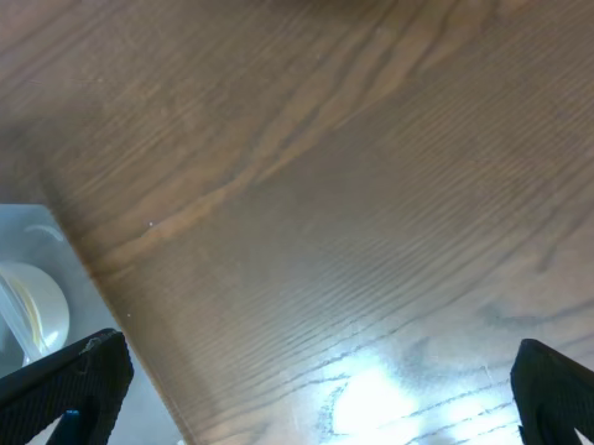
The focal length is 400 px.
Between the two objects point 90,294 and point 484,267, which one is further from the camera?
point 90,294

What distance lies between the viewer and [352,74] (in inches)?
12.22

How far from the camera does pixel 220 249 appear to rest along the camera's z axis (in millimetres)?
348

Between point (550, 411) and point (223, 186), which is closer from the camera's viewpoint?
point (550, 411)

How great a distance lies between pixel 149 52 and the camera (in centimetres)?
34.5

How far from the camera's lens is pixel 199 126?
1.121 feet

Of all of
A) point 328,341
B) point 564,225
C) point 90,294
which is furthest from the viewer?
point 90,294

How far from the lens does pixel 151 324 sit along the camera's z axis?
0.370 metres

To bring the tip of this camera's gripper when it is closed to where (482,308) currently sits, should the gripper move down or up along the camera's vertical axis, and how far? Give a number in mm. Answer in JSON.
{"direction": "down", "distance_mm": 33}

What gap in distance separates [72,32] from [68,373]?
373mm

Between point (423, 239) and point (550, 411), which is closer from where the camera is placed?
point (550, 411)

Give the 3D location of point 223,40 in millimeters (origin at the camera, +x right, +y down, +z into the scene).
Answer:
(-60, -150, 330)

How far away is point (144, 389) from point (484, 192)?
0.345 m

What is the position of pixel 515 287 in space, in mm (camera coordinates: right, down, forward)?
(168, 50, 299)

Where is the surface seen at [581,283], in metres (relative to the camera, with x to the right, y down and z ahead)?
(0.213, 0.046, 0.289)

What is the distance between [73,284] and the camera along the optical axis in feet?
1.239

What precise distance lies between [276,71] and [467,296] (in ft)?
0.768

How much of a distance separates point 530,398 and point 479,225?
9.29 inches

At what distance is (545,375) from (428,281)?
24.1cm

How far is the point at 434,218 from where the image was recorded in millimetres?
307

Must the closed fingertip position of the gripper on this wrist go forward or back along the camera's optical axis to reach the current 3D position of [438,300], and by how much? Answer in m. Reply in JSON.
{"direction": "forward", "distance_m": 0.218}

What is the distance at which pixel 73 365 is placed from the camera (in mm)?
82

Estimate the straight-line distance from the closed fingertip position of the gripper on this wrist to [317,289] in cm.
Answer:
24.0

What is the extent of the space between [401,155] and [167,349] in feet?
0.874

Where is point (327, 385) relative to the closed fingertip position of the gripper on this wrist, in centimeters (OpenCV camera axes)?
(2.2, 10.4, 24.5)

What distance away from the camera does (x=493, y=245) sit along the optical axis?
0.984ft

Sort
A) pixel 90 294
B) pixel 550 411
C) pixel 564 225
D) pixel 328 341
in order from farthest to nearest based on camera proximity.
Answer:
pixel 90 294 > pixel 328 341 > pixel 564 225 > pixel 550 411
